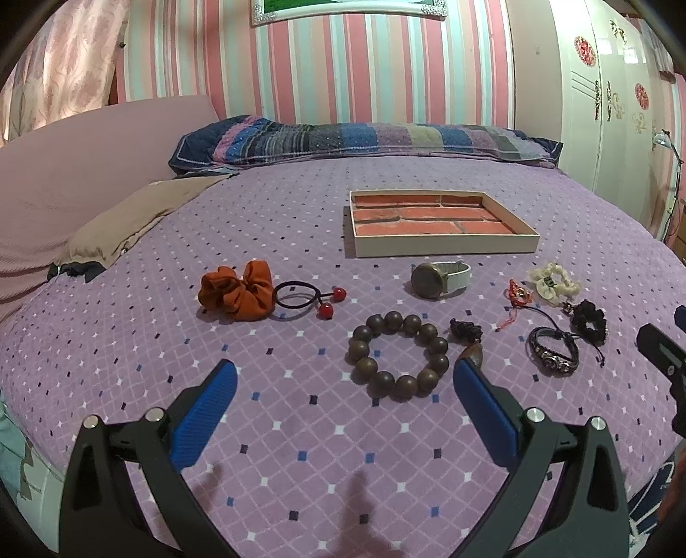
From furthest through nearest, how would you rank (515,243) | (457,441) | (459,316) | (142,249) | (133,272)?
(142,249)
(133,272)
(515,243)
(459,316)
(457,441)

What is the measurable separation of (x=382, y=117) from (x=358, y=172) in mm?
1072

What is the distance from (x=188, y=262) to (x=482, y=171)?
1024 mm

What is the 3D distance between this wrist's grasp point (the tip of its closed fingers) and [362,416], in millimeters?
101

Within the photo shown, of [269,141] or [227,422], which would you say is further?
[269,141]

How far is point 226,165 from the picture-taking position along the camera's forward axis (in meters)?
1.16

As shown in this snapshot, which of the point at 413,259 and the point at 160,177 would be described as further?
the point at 160,177

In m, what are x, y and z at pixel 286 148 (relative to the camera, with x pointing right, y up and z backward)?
(-0.274, 0.640, -1.138)

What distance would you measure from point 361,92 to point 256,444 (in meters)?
1.93

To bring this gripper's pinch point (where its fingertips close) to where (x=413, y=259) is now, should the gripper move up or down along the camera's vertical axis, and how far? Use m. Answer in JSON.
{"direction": "up", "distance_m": 0.068}

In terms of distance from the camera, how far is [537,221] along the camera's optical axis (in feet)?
1.63

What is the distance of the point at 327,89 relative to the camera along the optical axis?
1461 millimetres

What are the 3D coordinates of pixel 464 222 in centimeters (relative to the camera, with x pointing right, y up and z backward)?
(24.3, 11.8, -48.2)

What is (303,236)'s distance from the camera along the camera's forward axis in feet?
1.52

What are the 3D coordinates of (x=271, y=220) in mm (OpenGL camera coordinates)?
(-154, 132, -546)

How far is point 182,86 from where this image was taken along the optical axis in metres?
1.18

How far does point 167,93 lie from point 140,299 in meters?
1.62

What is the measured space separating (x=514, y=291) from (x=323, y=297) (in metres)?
0.24

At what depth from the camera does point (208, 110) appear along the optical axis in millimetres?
1412

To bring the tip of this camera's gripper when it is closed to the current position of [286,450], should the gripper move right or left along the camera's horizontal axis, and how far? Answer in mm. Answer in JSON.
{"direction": "left", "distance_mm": 44}

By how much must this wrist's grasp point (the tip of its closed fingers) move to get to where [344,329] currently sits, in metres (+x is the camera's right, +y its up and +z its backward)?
(0.002, -0.015, -0.140)

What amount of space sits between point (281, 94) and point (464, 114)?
4.305 ft

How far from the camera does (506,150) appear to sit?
109.5 cm

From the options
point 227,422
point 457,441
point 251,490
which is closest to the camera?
point 251,490

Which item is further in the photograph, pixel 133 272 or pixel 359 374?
pixel 133 272

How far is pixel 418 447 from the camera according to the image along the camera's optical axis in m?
0.17

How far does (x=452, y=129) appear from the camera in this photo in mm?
1122
